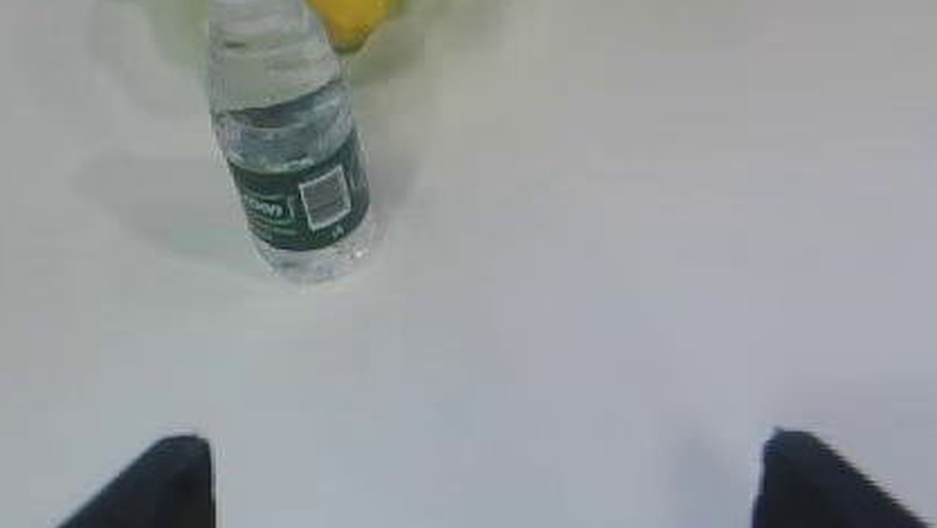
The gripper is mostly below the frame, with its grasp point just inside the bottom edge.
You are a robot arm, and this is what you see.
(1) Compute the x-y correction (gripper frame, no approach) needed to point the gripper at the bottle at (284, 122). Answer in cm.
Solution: The gripper should go 7.6 cm to the left and 4.9 cm down.
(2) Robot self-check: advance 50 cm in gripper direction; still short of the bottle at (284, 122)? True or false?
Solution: False.
